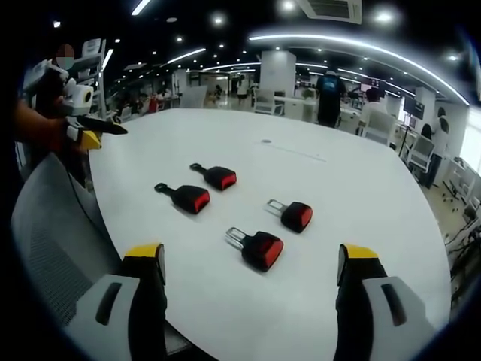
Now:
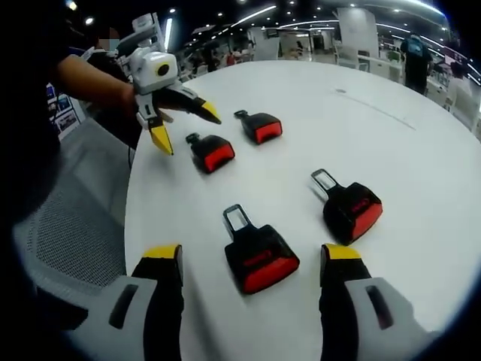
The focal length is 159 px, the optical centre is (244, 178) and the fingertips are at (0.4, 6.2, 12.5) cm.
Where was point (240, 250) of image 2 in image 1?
[252, 246]
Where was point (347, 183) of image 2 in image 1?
[289, 203]
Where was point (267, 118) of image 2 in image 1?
[224, 171]
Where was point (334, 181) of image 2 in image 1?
[281, 204]
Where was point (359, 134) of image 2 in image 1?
[287, 174]
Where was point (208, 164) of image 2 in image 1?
[196, 207]
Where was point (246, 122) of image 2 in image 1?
[208, 174]
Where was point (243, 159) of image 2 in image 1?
[215, 201]
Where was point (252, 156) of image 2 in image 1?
[221, 199]
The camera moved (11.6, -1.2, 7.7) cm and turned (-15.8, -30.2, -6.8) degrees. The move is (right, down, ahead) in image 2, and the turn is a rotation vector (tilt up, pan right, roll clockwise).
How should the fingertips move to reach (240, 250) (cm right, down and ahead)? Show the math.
In image 1: (252, 246)
Lens distortion: small
Corrected for the turn = (252, 246) rotated by (15.8, 30.2, 6.8) degrees = (336, 210)
Parallax in x = 336 - 240 = 96 px
Pixels from centre = 336 - 244 = 92 px
Depth = (focal length * move right - pixels from centre * move ahead) / parallax = (159 * 11.6 - 92 * 7.7) / 96 = (1844.4 - 708.4) / 96 = 1136 / 96 = 11.8 cm
Right of the camera ≈ -0.3 cm
Down from the camera ≈ 5.7 cm
From the fingertips = (right, down, depth) - fingertips = (-0.3, 5.7, 11.8) - (0.4, 6.2, 12.5) = (-0.7, -0.5, -0.7) cm
If I closed now, would that point be between the fingertips? yes
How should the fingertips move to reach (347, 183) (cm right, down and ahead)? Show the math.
In image 1: (289, 203)
Lens distortion: too large to triangulate
Estimated depth ≈ 15.9 cm
Right of the camera ≈ 12.1 cm
Down from the camera ≈ 0.5 cm
From the fingertips = (right, down, depth) - fingertips = (12.1, 0.5, 15.9) - (0.4, 6.2, 12.5) = (11.7, -5.7, 3.4) cm
If I closed now, would that point be between the fingertips? no
